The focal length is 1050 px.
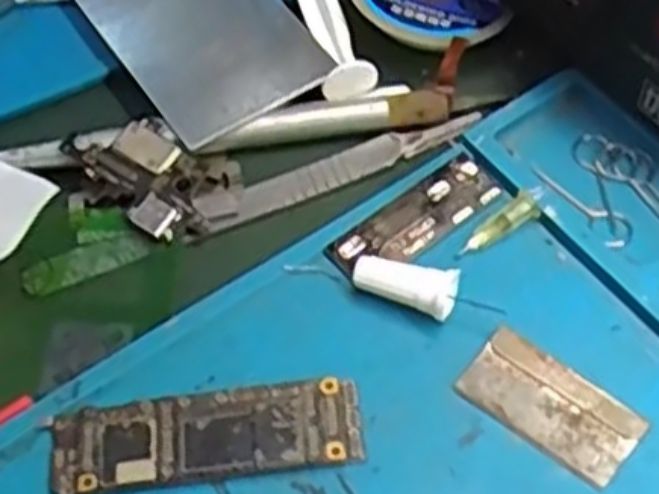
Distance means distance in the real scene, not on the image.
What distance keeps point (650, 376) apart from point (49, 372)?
13.2 centimetres

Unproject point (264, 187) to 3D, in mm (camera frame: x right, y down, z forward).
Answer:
(-16, -15, 261)

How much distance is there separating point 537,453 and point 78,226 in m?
0.121

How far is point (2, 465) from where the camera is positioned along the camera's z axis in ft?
0.736

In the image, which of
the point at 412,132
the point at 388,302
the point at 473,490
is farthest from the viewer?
the point at 412,132

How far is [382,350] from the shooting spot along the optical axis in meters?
0.234

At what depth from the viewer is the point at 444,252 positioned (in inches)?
9.63

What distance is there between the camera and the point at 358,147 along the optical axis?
264 millimetres

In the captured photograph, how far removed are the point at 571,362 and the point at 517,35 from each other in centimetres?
9.5

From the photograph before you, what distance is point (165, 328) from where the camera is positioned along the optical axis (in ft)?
0.780

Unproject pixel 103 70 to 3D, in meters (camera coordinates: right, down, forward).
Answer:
(-0.059, -0.046, 0.283)

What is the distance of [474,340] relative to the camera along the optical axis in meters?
0.232

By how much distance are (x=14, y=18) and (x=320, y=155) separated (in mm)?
95

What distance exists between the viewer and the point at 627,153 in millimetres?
256

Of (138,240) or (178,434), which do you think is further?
(138,240)

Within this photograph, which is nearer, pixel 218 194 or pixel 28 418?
pixel 28 418

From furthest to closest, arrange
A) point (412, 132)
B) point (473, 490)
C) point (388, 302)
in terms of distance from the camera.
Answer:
1. point (412, 132)
2. point (388, 302)
3. point (473, 490)

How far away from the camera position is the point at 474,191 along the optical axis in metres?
0.253

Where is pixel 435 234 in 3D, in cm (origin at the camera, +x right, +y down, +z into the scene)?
(2.5, -0.3, 24.8)

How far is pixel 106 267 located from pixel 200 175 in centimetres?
3.2

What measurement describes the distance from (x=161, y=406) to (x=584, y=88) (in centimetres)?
13.1

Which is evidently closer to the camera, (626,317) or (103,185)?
(626,317)

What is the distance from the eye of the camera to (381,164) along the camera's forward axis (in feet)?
0.862
